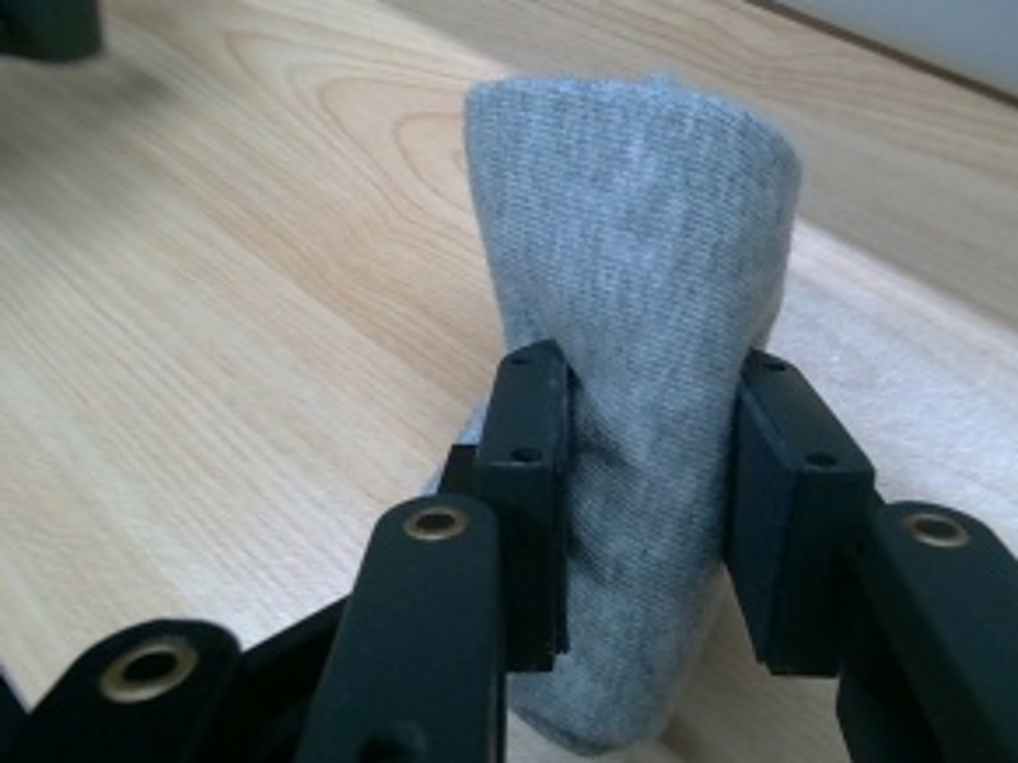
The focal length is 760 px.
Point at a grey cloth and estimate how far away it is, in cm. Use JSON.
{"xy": [634, 180], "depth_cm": 8.1}
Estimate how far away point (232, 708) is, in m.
0.06
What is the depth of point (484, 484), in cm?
7.3
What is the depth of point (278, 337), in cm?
16.3
